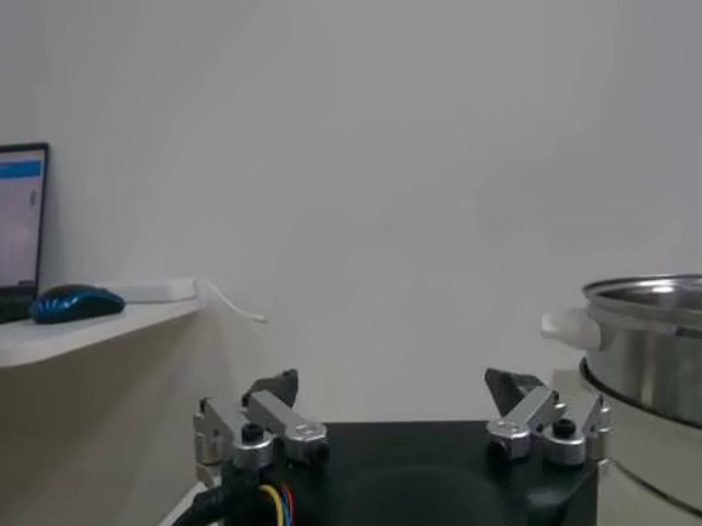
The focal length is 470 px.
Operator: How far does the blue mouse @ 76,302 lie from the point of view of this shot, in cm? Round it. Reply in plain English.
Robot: The range from the camera to the blue mouse @ 76,302 is 50 centimeters.
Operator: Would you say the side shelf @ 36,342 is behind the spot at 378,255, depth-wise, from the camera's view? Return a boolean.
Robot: false
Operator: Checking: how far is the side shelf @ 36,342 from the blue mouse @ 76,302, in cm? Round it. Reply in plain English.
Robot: The distance separating the side shelf @ 36,342 and the blue mouse @ 76,302 is roughly 11 centimeters.
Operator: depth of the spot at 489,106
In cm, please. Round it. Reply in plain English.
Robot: Relative to the camera, the spot at 489,106 sits at a depth of 64 centimeters.
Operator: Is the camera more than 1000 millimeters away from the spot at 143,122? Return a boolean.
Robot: false
